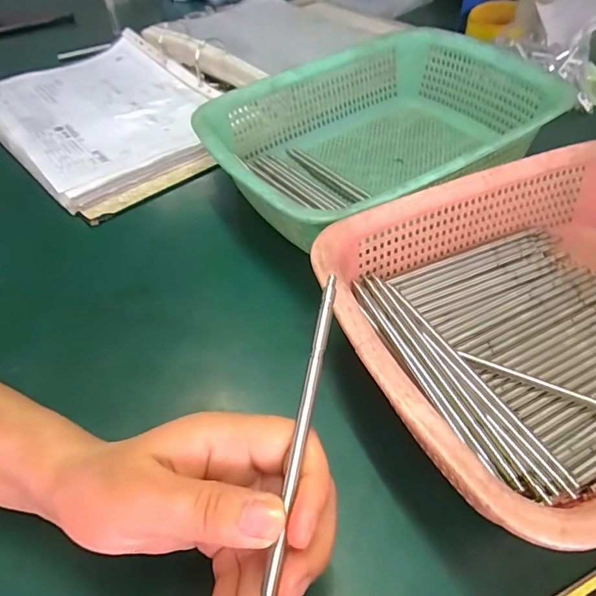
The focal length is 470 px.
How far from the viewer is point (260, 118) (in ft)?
1.570

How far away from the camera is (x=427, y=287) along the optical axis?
346 millimetres

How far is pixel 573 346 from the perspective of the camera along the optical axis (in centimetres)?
30.8

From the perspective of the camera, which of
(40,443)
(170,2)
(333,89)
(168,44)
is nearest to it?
(40,443)

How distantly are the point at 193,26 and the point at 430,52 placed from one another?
0.406m

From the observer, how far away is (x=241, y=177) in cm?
35.6

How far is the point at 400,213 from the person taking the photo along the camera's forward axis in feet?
1.067

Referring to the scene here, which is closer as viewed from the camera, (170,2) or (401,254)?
(401,254)

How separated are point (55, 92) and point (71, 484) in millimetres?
550

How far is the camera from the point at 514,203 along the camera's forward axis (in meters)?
0.366

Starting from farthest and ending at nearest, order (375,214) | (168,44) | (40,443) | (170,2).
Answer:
(170,2)
(168,44)
(375,214)
(40,443)

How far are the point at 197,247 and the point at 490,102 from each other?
0.329 metres

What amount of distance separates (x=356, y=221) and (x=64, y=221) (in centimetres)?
28.4

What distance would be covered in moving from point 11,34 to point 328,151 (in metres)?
0.598

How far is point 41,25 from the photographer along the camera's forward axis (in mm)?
751

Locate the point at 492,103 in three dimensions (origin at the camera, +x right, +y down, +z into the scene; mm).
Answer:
(197, -197, 474)

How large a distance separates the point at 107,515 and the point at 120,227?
0.317 m

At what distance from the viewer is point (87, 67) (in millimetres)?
624

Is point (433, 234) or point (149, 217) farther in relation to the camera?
point (149, 217)

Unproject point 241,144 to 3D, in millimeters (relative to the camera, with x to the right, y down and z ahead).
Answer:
(-57, -155, 472)

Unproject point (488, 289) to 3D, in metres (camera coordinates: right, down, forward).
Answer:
(0.140, -0.006, 0.345)

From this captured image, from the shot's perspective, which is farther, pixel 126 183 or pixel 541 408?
pixel 126 183

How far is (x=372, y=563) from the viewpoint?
24.3cm
